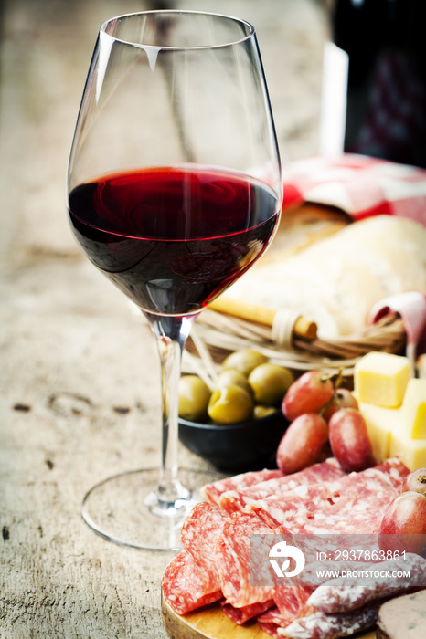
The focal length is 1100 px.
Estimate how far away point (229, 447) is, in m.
0.524
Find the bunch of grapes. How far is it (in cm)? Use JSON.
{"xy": [323, 425], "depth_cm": 50.9}
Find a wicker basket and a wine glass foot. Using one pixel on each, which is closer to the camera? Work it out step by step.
Wicker basket: at (298, 347), depth ≈ 57.2 cm
Wine glass foot: at (142, 508), depth ≈ 51.6 cm
Comparison: 51.6 < 57.2
Answer: wine glass foot
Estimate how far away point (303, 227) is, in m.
0.774
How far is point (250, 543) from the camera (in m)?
0.436
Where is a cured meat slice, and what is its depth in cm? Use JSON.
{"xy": [336, 503], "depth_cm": 46.8}
